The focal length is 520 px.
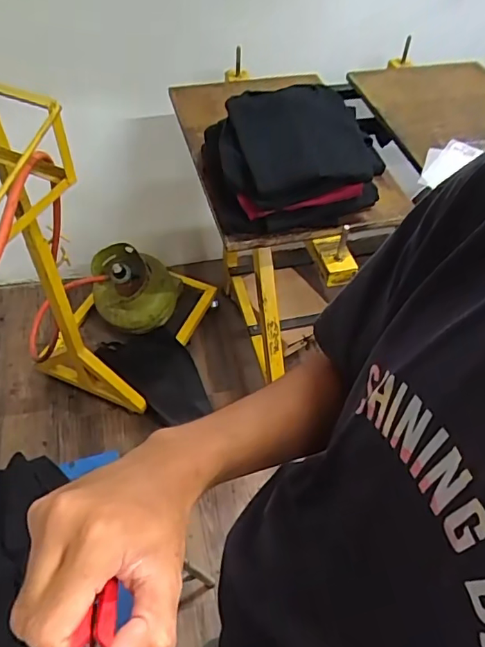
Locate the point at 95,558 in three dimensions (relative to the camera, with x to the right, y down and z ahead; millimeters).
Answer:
(-68, 108, 237)

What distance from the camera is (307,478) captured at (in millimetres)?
413

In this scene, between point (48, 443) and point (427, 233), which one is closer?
point (427, 233)

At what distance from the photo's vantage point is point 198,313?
71.65 inches

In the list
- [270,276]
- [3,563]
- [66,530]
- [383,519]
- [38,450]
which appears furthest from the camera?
[38,450]

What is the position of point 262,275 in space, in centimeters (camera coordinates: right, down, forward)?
(5.6, -13.1, 140.8)

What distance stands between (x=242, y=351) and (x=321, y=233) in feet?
2.84

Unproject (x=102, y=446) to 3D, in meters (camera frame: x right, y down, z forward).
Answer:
(-0.441, 0.389, 1.630)

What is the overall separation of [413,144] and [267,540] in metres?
1.06

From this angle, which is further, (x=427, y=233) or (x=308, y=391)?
(x=308, y=391)

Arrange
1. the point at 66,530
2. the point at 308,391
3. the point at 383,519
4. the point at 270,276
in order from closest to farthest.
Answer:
the point at 66,530 < the point at 383,519 < the point at 308,391 < the point at 270,276

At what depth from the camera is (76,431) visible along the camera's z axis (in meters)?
1.59

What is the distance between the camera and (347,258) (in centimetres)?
98.3

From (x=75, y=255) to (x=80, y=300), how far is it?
0.523 feet

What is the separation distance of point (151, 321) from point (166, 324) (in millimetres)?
93

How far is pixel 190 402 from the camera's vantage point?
1.66 metres

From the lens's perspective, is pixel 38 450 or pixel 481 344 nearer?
pixel 481 344

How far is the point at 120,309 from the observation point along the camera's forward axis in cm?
158.6

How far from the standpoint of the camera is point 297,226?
0.99m

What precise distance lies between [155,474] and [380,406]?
139 mm

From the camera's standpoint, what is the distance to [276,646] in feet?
1.15

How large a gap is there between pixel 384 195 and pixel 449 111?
1.544 ft

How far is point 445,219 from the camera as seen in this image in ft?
0.97
